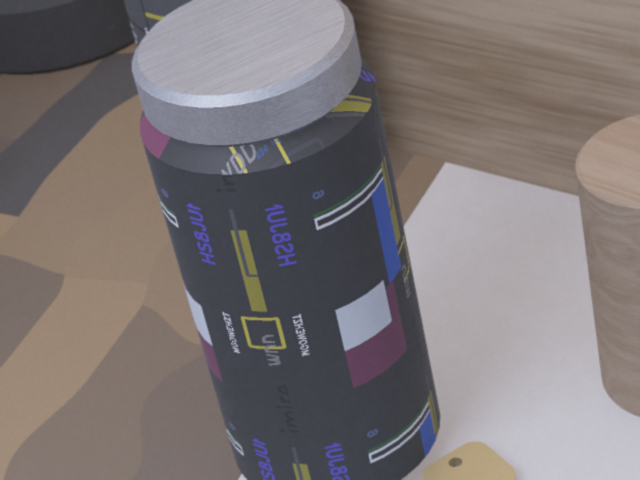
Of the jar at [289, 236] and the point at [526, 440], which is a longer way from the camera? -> The point at [526, 440].
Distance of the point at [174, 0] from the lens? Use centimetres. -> Roughly 57.6 centimetres.
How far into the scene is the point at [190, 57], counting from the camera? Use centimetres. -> Roughly 46.0 centimetres.
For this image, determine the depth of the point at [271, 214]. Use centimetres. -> Roughly 45.8 centimetres.
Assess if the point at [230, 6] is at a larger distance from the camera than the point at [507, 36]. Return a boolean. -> False
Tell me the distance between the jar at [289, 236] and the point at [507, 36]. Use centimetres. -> Roughly 16.4 centimetres.
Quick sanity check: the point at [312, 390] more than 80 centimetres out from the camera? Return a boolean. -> False
